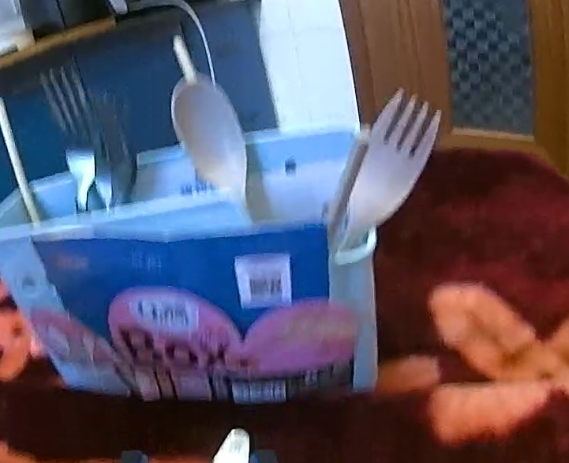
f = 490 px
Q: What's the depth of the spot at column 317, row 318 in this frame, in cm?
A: 19.6 centimetres
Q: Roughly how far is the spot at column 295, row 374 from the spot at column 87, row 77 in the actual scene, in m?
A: 0.883 metres
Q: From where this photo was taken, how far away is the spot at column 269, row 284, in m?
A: 0.184 metres
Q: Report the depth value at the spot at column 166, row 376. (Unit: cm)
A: 22.4 centimetres
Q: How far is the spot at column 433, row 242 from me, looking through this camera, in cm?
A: 33.5 centimetres
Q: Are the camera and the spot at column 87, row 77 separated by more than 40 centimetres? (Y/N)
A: Y
